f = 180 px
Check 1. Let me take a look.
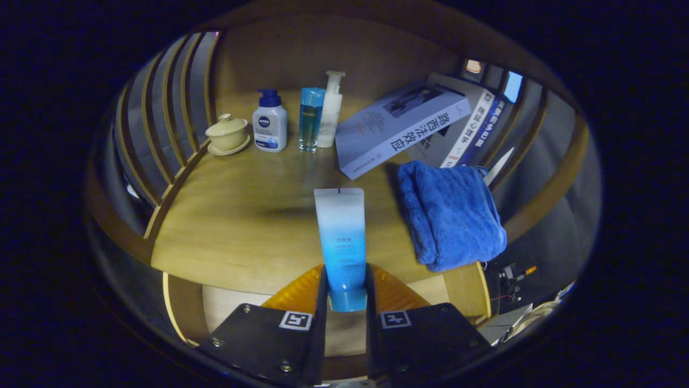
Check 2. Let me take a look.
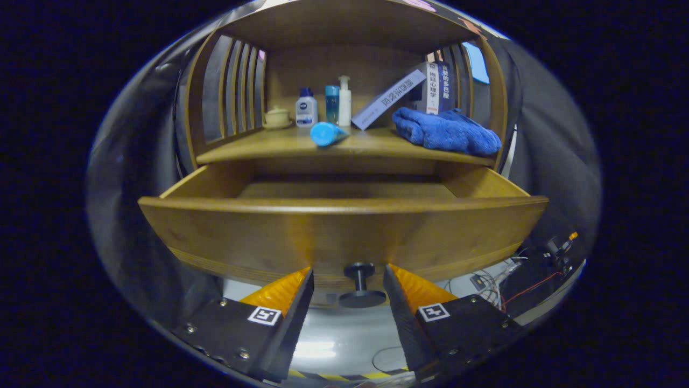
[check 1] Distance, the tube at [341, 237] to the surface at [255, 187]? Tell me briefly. Approximately 18.6 centimetres.
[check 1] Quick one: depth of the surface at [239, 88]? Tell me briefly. It's 22.8 centimetres away.
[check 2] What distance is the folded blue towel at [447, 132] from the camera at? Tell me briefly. Looks like 21.3 centimetres.
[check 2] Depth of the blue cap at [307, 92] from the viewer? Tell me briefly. The blue cap at [307, 92] sits about 38.5 centimetres away.
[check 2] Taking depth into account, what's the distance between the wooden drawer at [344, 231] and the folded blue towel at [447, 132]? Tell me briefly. I'd say 22.5 centimetres.
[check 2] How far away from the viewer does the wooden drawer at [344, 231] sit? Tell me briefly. About 11.7 centimetres from the camera.
